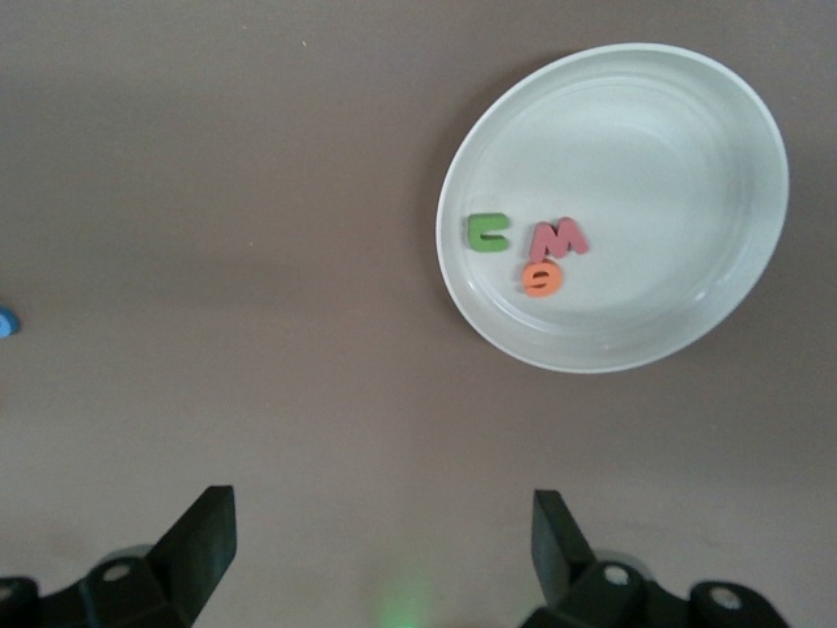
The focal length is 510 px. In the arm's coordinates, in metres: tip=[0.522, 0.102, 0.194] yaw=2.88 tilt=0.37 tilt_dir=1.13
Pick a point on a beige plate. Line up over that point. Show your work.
Beige plate: at (615, 206)
Where the gripper would land: (422, 267)
Gap right in the picture ≈ 0.118 m
Gap up in the picture ≈ 0.045 m
Picture right, in the arm's axes = (cos(yaw), sin(yaw)) = (cos(2.88), sin(2.88)) = (-0.966, 0.259)
Picture up, in the arm's axes = (-sin(yaw), cos(yaw)) = (-0.259, -0.966)
Move = gap right × picture right + gap up × picture up = 0.118 × (-0.966, 0.259) + 0.045 × (-0.259, -0.966) = (-0.126, -0.013) m
New position = tip + move = (0.522, 0.102) + (-0.126, -0.013) = (0.396, 0.089) m
Distance to move = √((-0.126)² + (-0.013)²) = 0.127 m
Lined up before moving (within 0.02 m)? 0.127 ≥ 0.02, so no
